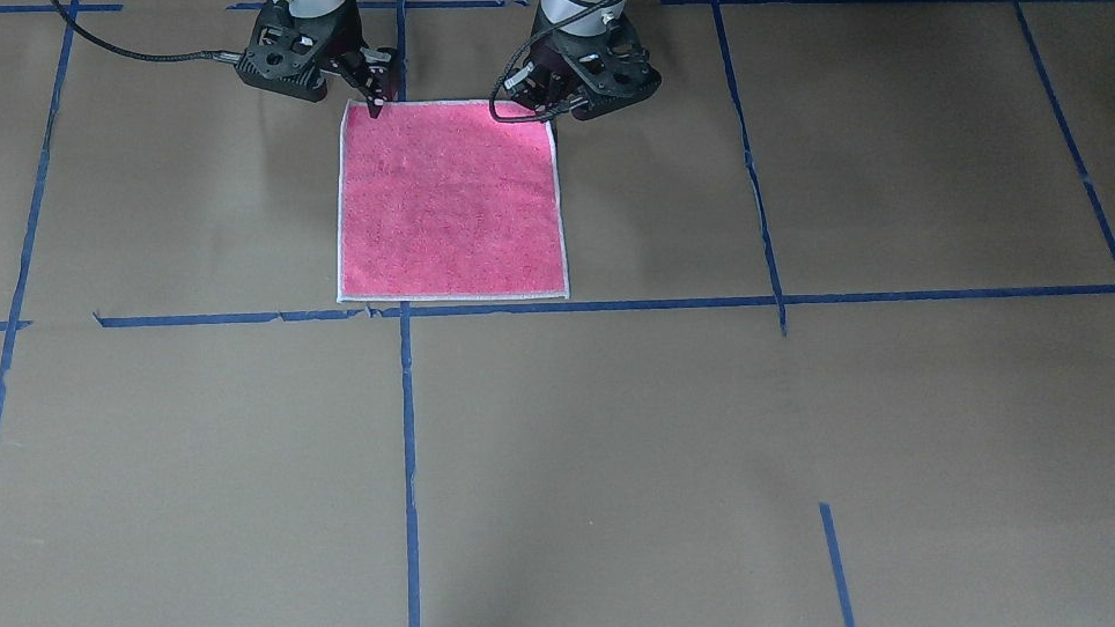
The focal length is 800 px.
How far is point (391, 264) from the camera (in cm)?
85.7
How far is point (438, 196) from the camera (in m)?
0.896
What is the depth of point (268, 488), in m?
0.756
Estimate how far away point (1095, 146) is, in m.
0.960
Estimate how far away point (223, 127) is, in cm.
91.8
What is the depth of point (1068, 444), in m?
0.809
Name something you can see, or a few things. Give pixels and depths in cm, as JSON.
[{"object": "pink towel white edge", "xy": [441, 200], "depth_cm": 89.3}]
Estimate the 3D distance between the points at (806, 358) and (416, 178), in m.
0.458
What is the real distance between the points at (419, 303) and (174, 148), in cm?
33.2
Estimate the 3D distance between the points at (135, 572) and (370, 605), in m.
0.215
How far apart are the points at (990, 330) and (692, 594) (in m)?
0.437
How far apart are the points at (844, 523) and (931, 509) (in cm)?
9.2
